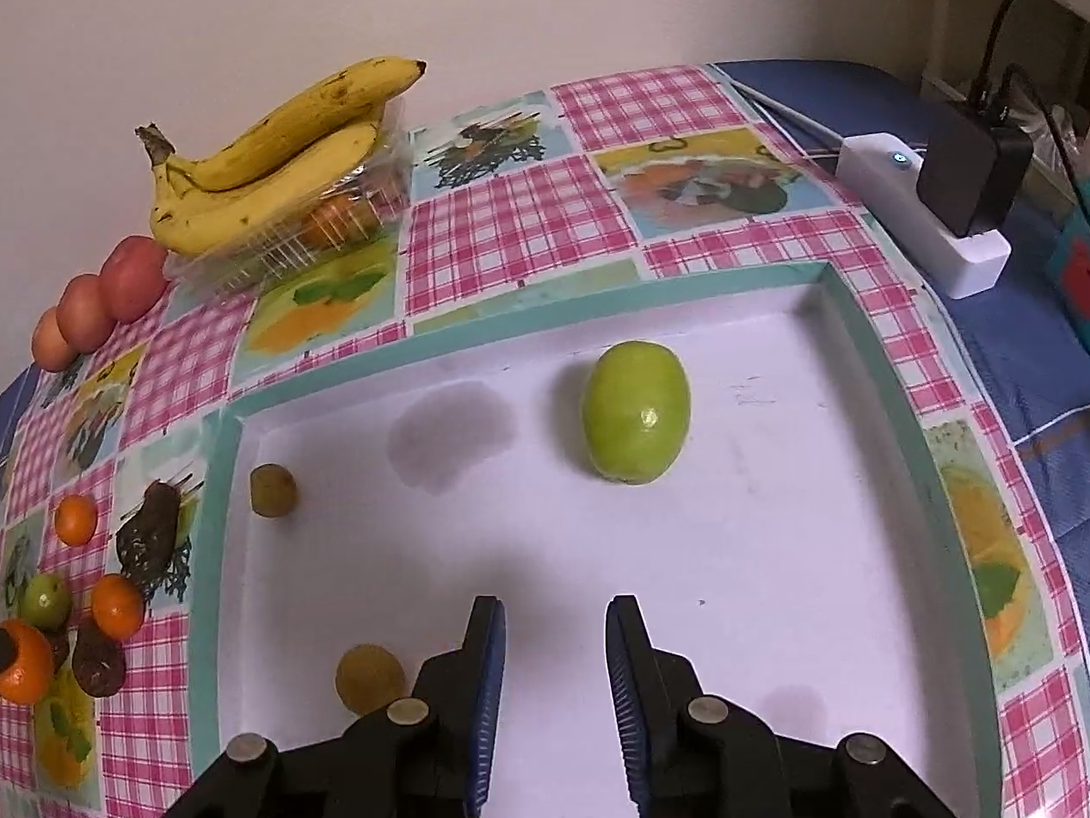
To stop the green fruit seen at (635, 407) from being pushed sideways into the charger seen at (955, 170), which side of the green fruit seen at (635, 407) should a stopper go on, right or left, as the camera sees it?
Right
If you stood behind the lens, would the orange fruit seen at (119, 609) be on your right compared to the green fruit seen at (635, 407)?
No
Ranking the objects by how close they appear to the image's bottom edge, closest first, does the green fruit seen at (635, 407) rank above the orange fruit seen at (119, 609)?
No
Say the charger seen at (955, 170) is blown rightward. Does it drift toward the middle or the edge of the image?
The edge
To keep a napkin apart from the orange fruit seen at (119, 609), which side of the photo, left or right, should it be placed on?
Right
